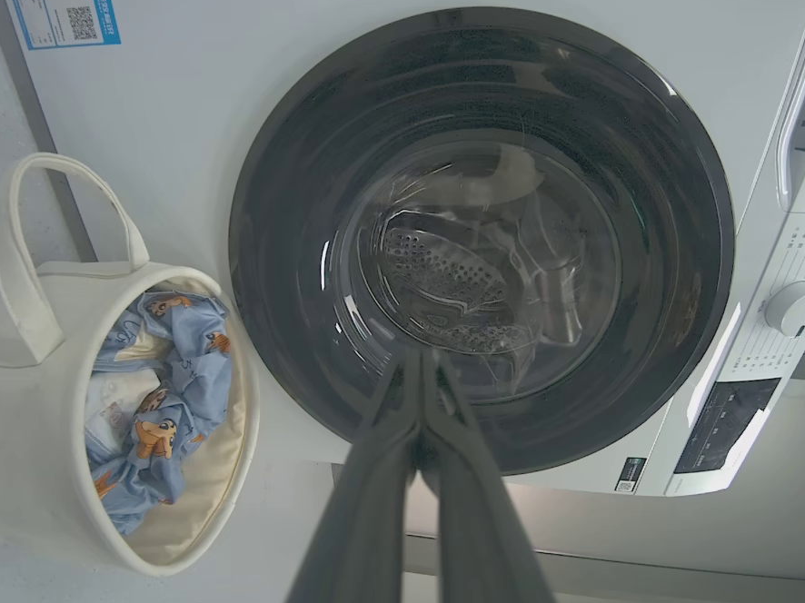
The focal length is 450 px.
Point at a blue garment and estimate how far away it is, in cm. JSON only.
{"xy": [137, 478], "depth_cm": 41.9}
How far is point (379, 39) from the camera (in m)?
0.349
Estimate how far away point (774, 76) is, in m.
0.345
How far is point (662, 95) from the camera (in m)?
0.341
